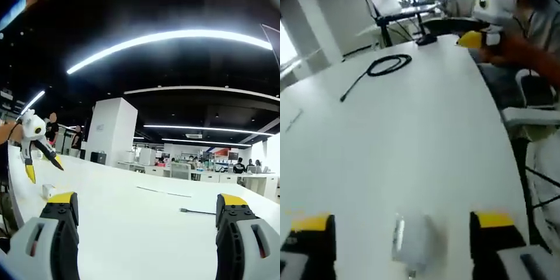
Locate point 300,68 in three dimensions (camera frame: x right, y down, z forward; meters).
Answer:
(-2.124, -1.304, 2.344)

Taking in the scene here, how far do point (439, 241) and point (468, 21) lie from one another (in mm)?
399

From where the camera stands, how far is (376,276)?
5.50 inches

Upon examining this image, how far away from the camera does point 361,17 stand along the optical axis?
389.0cm

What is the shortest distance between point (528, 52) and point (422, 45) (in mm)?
460

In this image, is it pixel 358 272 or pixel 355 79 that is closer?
pixel 358 272

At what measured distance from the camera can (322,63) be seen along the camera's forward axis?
340.7 cm

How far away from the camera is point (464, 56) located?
1.509ft

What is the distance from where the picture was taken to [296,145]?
359mm

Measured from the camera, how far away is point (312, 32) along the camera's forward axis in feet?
9.856

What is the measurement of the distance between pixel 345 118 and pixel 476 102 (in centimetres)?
28.8

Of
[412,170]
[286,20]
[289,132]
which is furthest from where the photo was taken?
[286,20]

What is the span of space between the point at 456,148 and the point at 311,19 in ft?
15.693

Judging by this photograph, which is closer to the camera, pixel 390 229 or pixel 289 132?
pixel 390 229

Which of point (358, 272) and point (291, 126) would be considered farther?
point (291, 126)

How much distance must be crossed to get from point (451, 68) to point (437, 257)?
0.416 m

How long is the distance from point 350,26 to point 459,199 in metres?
5.651

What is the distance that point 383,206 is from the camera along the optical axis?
0.204m

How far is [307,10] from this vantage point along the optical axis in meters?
2.624

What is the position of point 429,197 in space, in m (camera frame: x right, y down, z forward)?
(0.013, 0.069, 0.200)

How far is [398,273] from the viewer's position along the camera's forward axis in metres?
0.140

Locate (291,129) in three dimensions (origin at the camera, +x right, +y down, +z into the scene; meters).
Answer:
(-0.398, -0.031, 0.430)

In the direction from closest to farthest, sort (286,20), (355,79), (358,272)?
(358,272)
(355,79)
(286,20)
